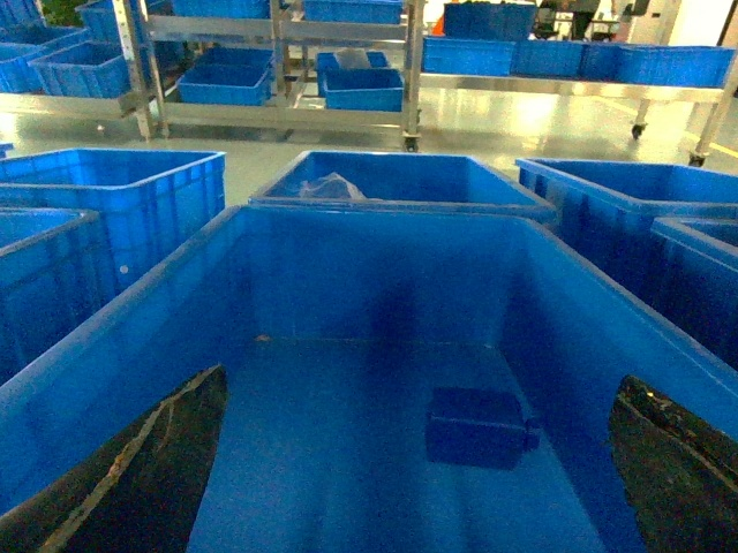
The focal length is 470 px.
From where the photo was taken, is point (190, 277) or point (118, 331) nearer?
point (118, 331)

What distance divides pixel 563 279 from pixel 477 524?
19.9cm

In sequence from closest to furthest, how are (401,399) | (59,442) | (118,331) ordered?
(59,442), (118,331), (401,399)

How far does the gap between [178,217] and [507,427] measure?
59.6 centimetres

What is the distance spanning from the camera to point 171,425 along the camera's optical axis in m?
0.08

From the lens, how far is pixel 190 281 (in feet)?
1.13

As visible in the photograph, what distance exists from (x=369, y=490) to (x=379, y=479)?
1.3 cm

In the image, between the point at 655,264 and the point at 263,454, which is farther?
the point at 655,264

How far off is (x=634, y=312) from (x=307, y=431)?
0.27m

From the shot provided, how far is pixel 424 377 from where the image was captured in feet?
1.57

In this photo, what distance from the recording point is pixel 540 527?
12.46 inches

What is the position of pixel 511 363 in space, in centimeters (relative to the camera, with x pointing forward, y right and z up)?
(49.0, 14.0, -7.9)

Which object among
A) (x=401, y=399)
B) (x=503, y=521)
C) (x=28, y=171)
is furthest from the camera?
(x=28, y=171)

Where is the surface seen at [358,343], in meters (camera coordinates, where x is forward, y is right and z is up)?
(0.533, -0.023, -0.064)

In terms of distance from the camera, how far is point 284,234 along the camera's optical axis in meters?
0.50

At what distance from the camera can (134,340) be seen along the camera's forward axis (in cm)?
26.0

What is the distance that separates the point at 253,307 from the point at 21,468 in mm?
349

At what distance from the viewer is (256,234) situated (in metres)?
0.50

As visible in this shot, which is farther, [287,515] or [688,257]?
[688,257]

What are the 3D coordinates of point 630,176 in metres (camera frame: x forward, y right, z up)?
(0.943, 0.514, 0.228)

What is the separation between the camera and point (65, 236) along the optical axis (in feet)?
1.34

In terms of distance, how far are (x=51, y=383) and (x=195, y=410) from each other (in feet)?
0.48

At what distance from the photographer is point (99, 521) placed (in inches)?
2.50
